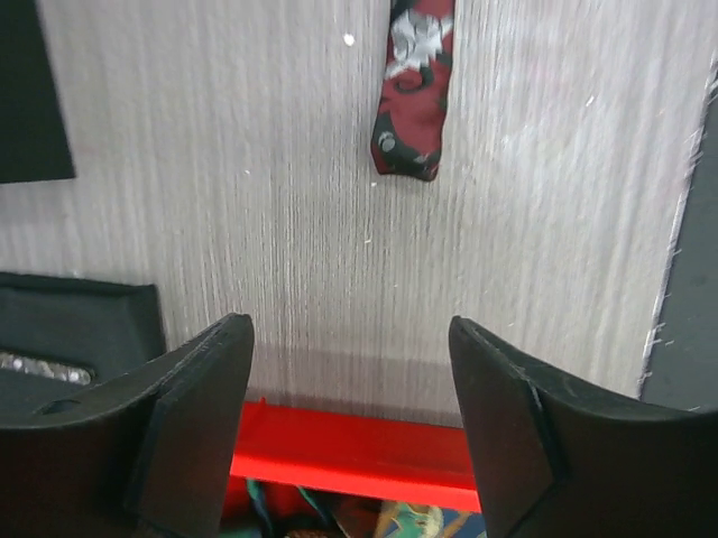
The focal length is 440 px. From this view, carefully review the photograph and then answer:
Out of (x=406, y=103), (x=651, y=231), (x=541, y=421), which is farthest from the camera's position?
(x=651, y=231)

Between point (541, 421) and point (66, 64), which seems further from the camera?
point (66, 64)

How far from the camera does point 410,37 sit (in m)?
0.22

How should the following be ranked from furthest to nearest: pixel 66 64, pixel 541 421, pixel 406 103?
pixel 66 64, pixel 406 103, pixel 541 421

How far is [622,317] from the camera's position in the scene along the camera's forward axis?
0.26 m

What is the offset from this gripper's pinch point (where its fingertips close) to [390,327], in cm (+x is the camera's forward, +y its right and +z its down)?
(13.3, 2.3, 1.8)

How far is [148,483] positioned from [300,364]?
224 millimetres

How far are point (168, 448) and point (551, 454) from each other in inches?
2.73

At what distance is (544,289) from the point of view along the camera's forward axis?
0.864ft

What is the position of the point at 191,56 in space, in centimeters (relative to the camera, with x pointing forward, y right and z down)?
(25.6, -9.9, -12.6)

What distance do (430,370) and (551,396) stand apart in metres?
0.21

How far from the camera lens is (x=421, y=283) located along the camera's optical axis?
0.893 ft

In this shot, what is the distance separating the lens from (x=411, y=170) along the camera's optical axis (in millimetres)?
222

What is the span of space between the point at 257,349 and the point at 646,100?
27.3cm

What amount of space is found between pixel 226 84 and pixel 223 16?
0.04m

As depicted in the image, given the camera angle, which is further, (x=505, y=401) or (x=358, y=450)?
(x=358, y=450)

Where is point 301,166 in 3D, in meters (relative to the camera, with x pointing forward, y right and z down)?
(0.264, -0.035, -0.063)

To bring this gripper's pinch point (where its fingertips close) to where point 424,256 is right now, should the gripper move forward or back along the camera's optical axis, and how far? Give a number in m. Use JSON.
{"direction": "forward", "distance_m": 0.118}

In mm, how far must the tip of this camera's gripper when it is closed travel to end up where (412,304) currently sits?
132

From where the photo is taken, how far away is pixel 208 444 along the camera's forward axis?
0.345ft

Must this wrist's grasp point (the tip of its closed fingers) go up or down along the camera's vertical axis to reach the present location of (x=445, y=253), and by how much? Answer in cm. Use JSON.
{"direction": "up", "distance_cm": 2.9}

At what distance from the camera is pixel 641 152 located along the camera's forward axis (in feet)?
0.78

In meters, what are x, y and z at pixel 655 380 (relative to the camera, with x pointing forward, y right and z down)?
(0.268, 0.182, 0.067)

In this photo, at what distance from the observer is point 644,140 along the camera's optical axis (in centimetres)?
23.5

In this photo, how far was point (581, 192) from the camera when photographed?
0.25 m

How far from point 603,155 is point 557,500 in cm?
22.1

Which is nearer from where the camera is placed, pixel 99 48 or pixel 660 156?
pixel 660 156
